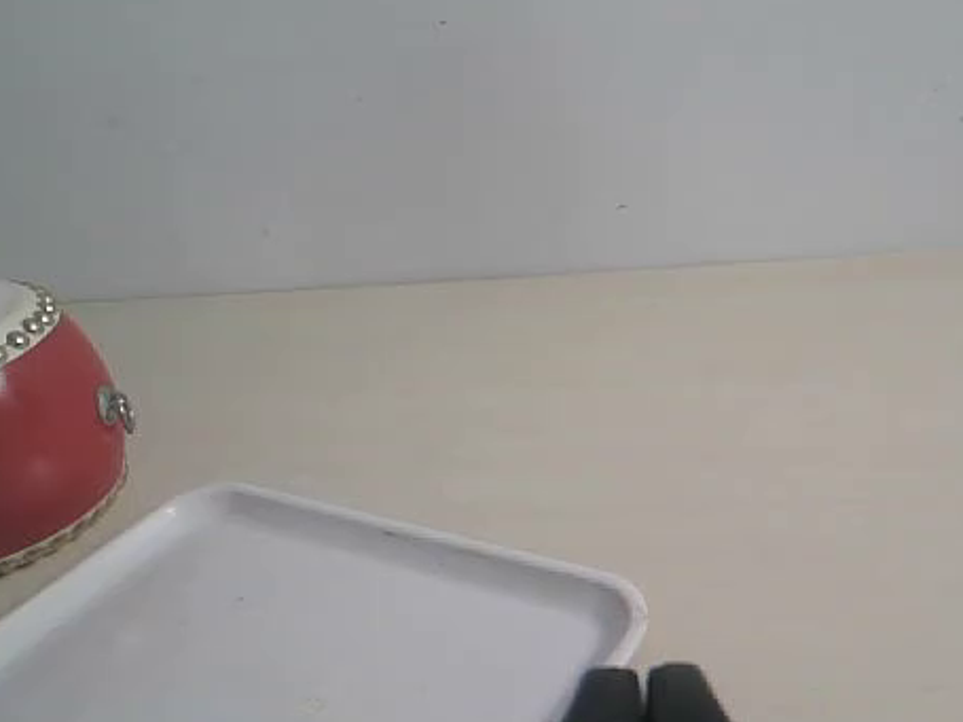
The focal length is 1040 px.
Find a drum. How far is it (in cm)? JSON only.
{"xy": [43, 416], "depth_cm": 46.5}
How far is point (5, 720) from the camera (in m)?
0.40
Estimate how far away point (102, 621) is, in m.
0.44
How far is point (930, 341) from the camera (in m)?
0.57
